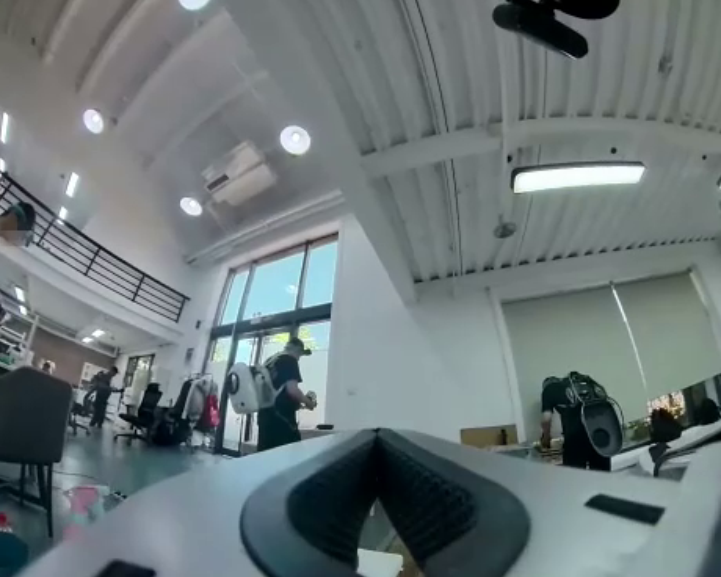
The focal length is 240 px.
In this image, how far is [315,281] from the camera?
4.631 meters

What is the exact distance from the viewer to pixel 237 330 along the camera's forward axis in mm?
4756

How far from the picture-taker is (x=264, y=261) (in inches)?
220.87

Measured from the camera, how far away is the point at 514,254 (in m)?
2.559

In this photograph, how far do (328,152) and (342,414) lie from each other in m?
2.858

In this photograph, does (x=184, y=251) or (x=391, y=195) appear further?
(x=184, y=251)

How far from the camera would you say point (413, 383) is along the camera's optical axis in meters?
2.659

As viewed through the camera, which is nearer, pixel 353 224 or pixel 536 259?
pixel 536 259

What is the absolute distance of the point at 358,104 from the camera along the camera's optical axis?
4.564 feet

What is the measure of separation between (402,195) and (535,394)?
2.586m

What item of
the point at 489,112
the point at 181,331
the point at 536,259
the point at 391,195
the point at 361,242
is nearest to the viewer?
the point at 489,112

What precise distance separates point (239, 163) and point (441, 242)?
13.801ft

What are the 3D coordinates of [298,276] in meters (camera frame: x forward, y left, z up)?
(4.902, 1.296, 0.257)

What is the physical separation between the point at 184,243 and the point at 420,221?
6472 mm

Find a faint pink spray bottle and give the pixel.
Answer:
[80, 502]

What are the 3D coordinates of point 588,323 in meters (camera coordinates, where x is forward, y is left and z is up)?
(2.231, -2.887, -0.371)

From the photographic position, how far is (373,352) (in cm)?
305.9

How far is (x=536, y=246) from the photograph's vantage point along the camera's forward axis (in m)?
2.423
